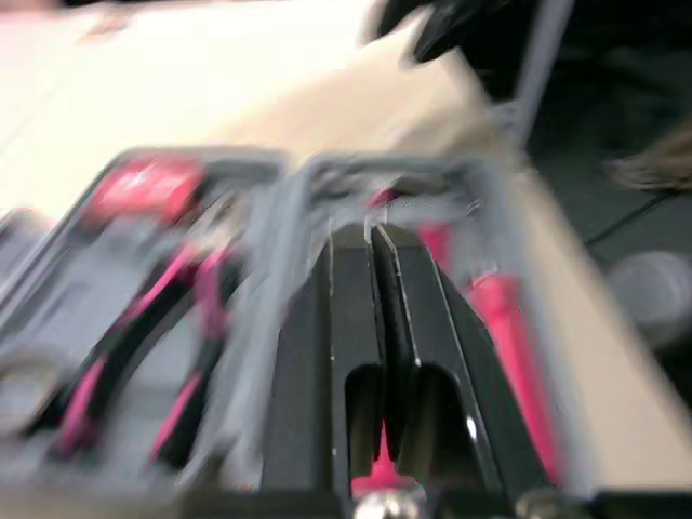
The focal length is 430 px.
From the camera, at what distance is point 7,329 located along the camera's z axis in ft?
0.677

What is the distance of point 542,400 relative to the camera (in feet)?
0.479

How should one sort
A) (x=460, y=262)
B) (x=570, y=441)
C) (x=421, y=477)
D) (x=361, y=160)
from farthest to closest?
(x=361, y=160) → (x=460, y=262) → (x=570, y=441) → (x=421, y=477)

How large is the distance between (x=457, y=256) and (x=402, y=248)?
13.3cm

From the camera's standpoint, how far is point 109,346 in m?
0.178

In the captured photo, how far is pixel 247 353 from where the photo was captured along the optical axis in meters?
0.168

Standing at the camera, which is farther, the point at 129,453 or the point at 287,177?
the point at 287,177

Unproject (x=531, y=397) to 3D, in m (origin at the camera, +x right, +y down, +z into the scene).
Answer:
(0.064, 0.048, 0.147)

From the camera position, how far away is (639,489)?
0.124 m

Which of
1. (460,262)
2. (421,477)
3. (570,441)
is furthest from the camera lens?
(460,262)

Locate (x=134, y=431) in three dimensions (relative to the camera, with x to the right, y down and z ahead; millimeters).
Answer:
(-83, 67, 162)

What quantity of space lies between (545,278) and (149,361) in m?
0.180

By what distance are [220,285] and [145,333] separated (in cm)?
4.0

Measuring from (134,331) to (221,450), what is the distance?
7.5 cm

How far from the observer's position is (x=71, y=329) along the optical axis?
7.78 inches

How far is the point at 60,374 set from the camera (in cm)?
17.9

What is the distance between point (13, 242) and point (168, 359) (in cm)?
15.8

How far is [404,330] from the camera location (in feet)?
0.201

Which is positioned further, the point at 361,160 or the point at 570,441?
the point at 361,160

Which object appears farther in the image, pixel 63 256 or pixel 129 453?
pixel 63 256

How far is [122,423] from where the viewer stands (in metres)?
0.165

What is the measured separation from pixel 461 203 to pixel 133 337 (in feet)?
0.572

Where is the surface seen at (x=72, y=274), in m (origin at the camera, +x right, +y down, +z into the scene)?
(-0.150, 0.008, 0.227)
